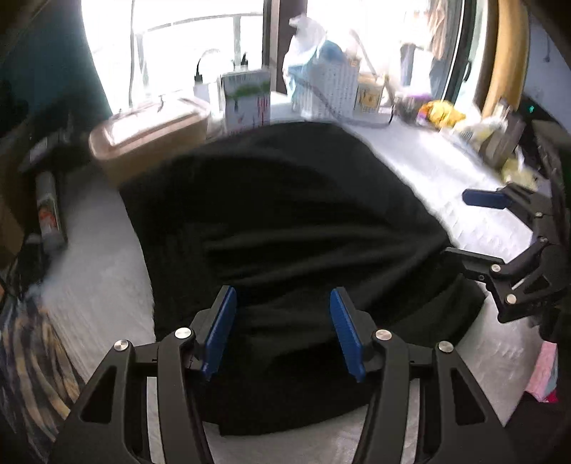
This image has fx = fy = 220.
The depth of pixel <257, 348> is 0.118 m.
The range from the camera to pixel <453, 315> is 0.128 m.
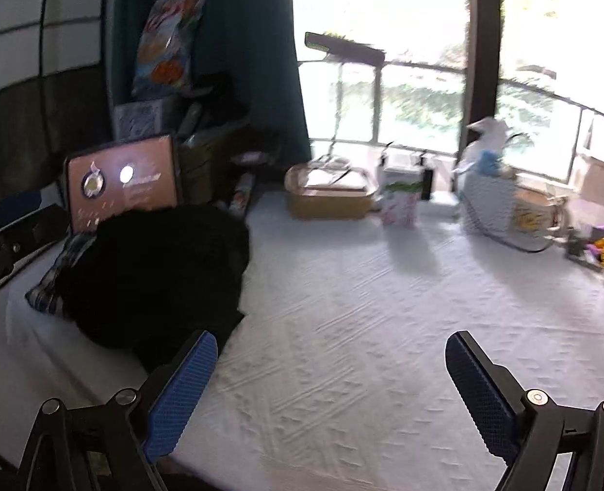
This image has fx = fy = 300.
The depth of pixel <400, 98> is 1.705 m.
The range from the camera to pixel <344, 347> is 0.300 m.
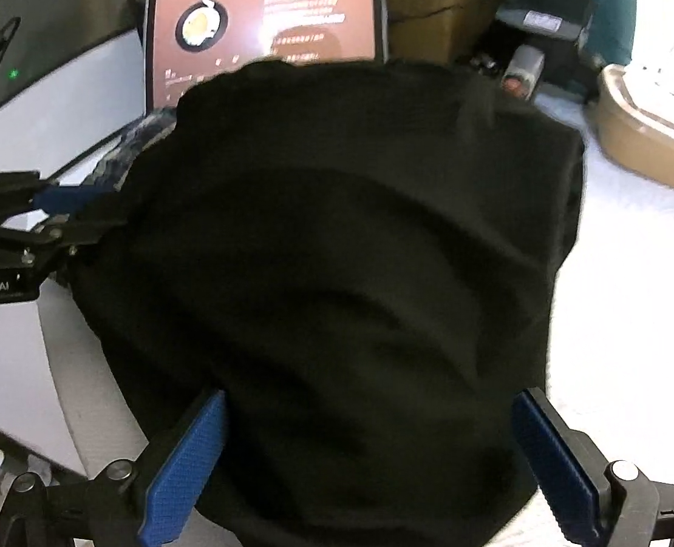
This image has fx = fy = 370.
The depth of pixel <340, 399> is 0.096 m.
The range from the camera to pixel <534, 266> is 0.119 m.
